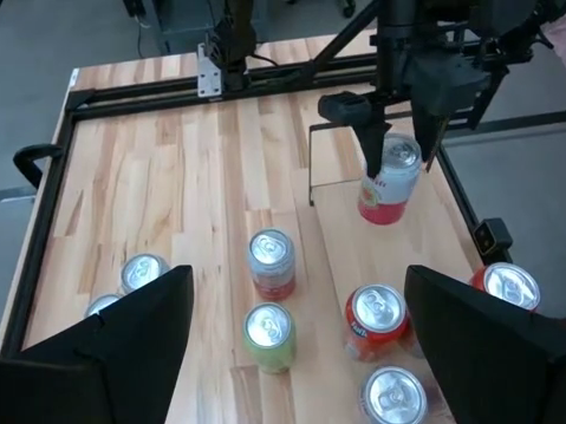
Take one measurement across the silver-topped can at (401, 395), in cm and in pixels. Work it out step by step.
Actual size ~ 5.8 cm
Edge pixels: (360, 395), (425, 395)
Size in pixels = 425 - 360 = 65 px
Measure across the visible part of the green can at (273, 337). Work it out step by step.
Actual size ~ 5.8 cm
Edge pixels: (245, 339), (295, 336)
Size in pixels = sqrt((295 - 245)**2 + (339 - 336)**2) = 50 px
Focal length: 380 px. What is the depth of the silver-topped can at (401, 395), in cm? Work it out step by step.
Depth = focal length * actual size / size in pixels = 380 * 5.8 / 65 = 33.9 cm
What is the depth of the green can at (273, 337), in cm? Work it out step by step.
Depth = focal length * actual size / size in pixels = 380 * 5.8 / 50 = 44.1 cm
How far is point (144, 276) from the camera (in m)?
0.494
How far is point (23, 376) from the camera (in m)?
0.043
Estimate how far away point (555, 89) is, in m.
1.967
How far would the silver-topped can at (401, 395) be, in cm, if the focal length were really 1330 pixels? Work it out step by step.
Depth = focal length * actual size / size in pixels = 1330 * 5.8 / 65 = 118.7 cm
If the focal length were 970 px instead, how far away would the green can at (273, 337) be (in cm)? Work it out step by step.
Depth = focal length * actual size / size in pixels = 970 * 5.8 / 50 = 112.5 cm
